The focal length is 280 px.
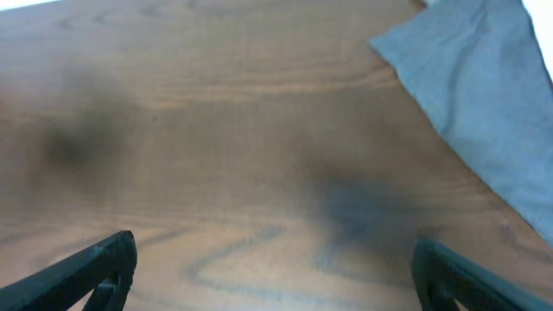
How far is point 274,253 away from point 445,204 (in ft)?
0.589

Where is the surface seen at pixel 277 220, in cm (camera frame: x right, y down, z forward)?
(0.4, 7.2, 30.4)

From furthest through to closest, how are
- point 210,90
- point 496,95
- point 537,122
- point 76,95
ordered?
1. point 76,95
2. point 210,90
3. point 496,95
4. point 537,122

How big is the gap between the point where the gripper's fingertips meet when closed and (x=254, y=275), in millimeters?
209

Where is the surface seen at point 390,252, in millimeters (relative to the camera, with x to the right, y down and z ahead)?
(113, 95, 269)

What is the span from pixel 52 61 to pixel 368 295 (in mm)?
640

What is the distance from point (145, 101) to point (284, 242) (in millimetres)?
298

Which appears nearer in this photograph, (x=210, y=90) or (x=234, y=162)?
(x=234, y=162)

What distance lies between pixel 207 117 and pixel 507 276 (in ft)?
1.198

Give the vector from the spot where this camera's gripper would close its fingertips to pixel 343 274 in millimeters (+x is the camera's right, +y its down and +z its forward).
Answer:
(67, 81, 174)

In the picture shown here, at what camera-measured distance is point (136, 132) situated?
1.310 feet

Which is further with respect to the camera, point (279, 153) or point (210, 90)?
point (210, 90)

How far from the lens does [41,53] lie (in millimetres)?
536

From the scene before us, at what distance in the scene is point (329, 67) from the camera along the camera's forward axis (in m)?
0.386

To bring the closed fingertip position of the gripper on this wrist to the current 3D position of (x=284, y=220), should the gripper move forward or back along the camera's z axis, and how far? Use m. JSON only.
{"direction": "forward", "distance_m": 0.208}

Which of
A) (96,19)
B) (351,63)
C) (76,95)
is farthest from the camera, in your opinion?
(96,19)

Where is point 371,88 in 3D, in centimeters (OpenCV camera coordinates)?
(12.5, -8.4, 35.7)

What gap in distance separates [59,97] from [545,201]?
66.5 cm

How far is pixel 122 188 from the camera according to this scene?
36.1 centimetres

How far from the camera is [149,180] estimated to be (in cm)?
35.9

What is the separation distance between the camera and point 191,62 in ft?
1.453

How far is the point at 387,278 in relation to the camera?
260 mm

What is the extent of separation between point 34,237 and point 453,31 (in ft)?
1.971

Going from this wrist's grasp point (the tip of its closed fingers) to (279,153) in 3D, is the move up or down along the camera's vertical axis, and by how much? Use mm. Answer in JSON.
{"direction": "up", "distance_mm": 36}

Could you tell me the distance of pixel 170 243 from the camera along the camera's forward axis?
0.315m

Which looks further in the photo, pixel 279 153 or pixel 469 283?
pixel 279 153

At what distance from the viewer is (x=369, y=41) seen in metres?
0.390
